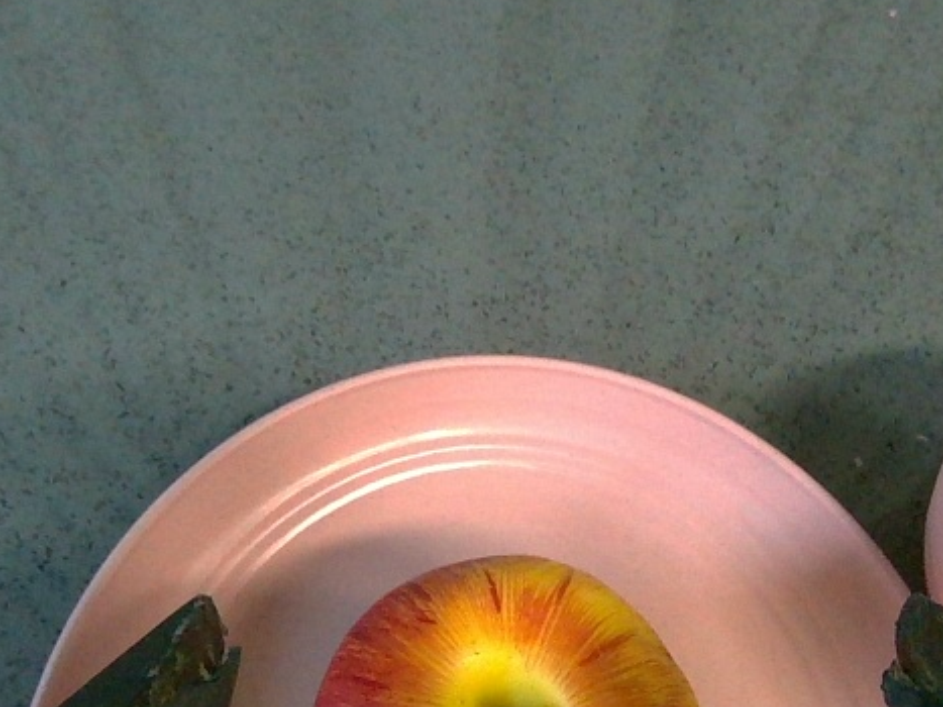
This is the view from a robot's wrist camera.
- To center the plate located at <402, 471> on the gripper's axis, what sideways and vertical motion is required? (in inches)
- Move 1.1 inches left and 1.8 inches down.
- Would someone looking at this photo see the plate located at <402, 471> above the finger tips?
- Yes.
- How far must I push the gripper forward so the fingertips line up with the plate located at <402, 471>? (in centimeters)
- Roughly 10.3 centimeters.
